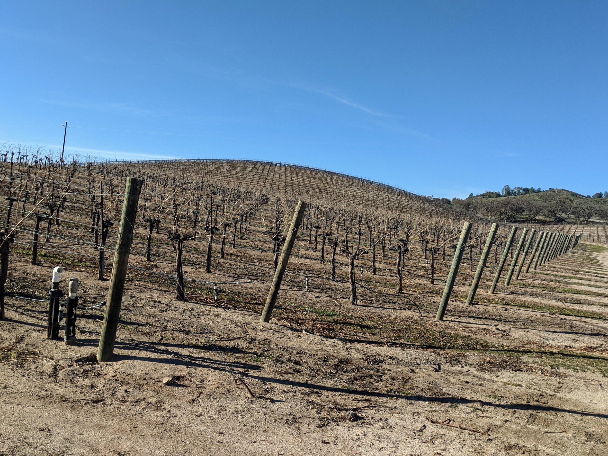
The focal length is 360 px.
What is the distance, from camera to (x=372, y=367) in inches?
201

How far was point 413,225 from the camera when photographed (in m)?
36.1

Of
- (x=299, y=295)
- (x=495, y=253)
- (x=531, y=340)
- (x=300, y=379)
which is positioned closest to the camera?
(x=300, y=379)

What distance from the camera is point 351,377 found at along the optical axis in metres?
4.71

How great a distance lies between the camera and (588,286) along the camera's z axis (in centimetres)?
1698

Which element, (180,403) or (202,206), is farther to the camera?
(202,206)

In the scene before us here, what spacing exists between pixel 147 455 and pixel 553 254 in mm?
35155

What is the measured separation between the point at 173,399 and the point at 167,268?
745 cm

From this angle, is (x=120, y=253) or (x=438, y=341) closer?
(x=120, y=253)

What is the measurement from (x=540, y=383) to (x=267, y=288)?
21.0 feet

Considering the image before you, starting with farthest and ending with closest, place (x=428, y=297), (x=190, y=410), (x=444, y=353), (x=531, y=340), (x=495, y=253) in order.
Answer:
1. (x=495, y=253)
2. (x=428, y=297)
3. (x=531, y=340)
4. (x=444, y=353)
5. (x=190, y=410)

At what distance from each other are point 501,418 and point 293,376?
242cm

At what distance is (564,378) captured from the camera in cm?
545

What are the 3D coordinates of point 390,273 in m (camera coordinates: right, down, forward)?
(3.93, 2.06, 16.22)

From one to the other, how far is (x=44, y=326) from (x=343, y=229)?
26.9m

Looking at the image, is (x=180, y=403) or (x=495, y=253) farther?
(x=495, y=253)

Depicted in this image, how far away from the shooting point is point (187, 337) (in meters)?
5.28

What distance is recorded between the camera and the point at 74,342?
452 cm

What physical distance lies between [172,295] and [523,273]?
19376 millimetres

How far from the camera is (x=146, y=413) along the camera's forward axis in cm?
340

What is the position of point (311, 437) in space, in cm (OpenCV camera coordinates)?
(7, 196, 336)

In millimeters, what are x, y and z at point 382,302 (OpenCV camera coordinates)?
(2154, 2051, 9867)

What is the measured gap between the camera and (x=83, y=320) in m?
5.30
